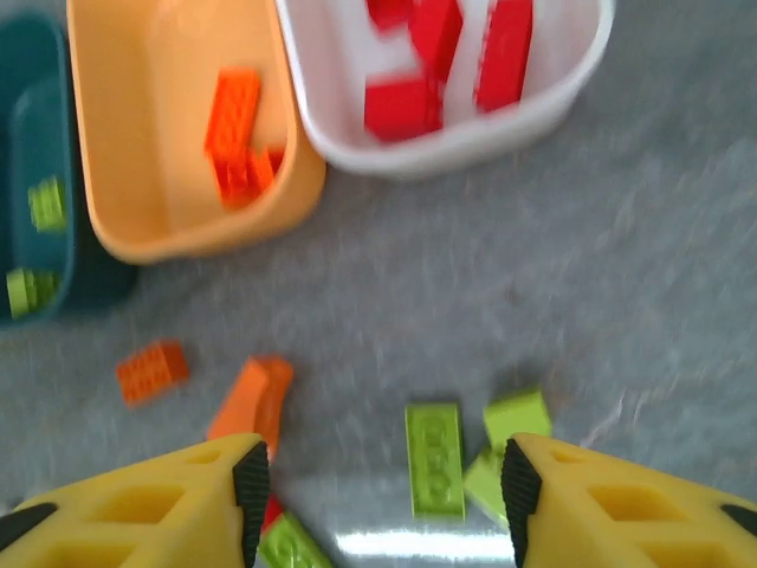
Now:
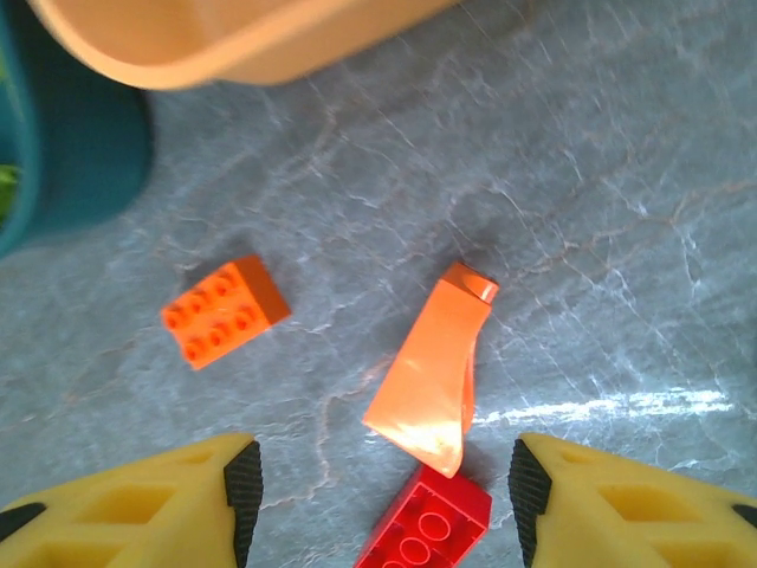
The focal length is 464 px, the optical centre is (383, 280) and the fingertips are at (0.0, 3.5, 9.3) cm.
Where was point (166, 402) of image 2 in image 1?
[106, 430]
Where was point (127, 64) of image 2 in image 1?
[120, 240]
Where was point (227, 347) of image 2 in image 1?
[148, 394]
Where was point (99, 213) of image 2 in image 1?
[98, 308]
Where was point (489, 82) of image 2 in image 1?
[299, 268]
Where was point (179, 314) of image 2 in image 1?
[125, 372]
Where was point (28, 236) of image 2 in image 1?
[58, 314]
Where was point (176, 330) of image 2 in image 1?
[122, 383]
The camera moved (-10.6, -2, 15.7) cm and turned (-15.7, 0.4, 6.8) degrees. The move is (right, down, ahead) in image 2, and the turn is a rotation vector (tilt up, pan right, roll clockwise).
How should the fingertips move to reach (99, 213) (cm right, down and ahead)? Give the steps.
Match in image 1: (98, 308)
Lens distortion: small, but the point shifts too little to triangulate reliably
Estimated depth ≈ 20.1 cm
Right of the camera = (x - centre x) * depth / focal length = (99 - 383) * 20.1 / 464 = -12.3 cm
Down from the camera = (y - centre y) * depth / focal length = (213 - 280) * 20.1 / 464 = -2.9 cm
From the fingertips = (right, down, depth) - fingertips = (-12.3, -2.9, 20.1) - (0.0, 3.5, 9.3) = (-12.3, -6.4, 10.8) cm
Between the fingers? no
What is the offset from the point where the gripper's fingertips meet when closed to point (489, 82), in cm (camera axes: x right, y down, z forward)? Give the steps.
Match in image 1: (299, 268)
Lens distortion: small
With the camera's turn undone = (299, 268) rotated by (15.7, -0.4, -6.8) degrees = (283, 148)
Parallax in x = 283 - 489 = -206 px
Pixels from centre = 283 - 383 = -100 px
Depth = (focal length * move right - pixels from centre * move ahead) / parallax = (464 * (-10.6) - (-100) * 15.7) / (-206) = (-4918.4 - (-1570)) / (-206) = -3348.4 / (-206) = 16.3 cm
Right of the camera = (x - centre x) * depth / focal length = (489 - 383) * 16.3 / 464 = 3.7 cm
Down from the camera = (y - centre y) * depth / focal length = (82 - 280) * 16.3 / 464 = -7.0 cm
From the fingertips = (right, down, depth) - fingertips = (3.7, -7.0, 16.3) - (0.0, 3.5, 9.3) = (3.7, -10.5, 7.0) cm
Between the fingers? no
